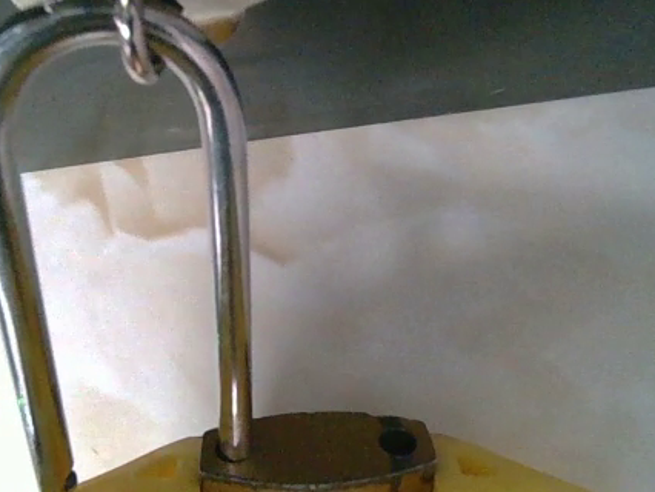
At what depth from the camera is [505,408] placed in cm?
9.4

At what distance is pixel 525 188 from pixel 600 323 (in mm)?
23

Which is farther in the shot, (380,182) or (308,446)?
(380,182)

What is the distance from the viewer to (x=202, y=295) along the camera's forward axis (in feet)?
0.350

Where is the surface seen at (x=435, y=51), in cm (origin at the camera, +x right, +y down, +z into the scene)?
(1.3, -2.4, 7.6)

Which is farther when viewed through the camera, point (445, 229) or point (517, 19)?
point (445, 229)

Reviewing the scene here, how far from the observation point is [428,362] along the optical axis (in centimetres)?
9.7

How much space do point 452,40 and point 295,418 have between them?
0.183 feet

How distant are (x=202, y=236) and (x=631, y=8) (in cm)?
7.3

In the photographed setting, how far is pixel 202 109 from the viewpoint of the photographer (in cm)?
6.2

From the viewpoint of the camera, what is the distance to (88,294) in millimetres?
112

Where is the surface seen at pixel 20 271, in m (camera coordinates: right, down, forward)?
(-0.032, 0.003, 0.061)

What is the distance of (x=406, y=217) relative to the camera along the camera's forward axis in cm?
10.0

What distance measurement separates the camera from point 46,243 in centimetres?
11.5

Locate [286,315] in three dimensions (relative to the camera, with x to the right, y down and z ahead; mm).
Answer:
(-7, 12, 103)

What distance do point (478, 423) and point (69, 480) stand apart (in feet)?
0.195

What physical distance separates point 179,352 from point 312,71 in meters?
0.056

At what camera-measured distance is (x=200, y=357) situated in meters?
0.106

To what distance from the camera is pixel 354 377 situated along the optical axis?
10.0 centimetres

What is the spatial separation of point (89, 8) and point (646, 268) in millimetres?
83
